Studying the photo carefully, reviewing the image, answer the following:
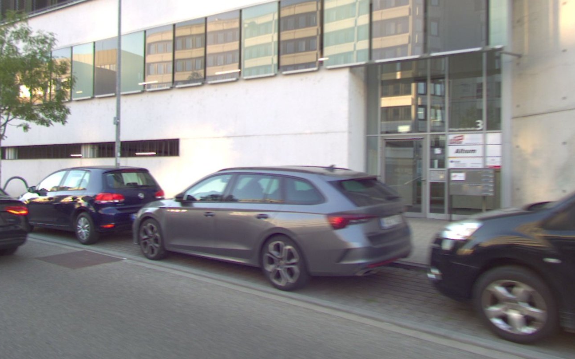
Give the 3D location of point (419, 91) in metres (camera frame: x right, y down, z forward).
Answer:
(4.89, -3.20, 16.72)

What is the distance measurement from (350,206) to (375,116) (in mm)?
9582

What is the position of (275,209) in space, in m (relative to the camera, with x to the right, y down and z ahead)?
(-0.14, 0.35, 5.35)

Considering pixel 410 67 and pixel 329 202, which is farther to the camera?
pixel 410 67

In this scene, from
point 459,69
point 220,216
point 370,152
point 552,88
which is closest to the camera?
point 220,216

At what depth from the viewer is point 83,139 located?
1717 cm

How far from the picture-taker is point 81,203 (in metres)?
8.16

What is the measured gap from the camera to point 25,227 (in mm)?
6035

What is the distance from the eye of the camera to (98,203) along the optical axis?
26.3ft

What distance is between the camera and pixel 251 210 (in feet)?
18.3

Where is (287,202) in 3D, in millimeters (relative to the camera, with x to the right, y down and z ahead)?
(-9, 269, 5412)

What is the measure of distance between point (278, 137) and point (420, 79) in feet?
15.5

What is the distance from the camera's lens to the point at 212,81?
46.2 ft

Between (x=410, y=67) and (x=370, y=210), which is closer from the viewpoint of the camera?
(x=370, y=210)

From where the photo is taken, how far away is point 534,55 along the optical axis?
10.9 m

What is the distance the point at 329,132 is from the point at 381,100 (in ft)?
6.47

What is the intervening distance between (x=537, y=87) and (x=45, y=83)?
13.4m

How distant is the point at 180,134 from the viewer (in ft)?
48.5

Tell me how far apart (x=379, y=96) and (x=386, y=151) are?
235 centimetres

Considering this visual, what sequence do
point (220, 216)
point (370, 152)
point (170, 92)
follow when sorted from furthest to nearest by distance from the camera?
1. point (170, 92)
2. point (370, 152)
3. point (220, 216)

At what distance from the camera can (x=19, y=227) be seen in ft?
19.6

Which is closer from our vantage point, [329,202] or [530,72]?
[329,202]

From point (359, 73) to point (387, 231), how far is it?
8.44 metres
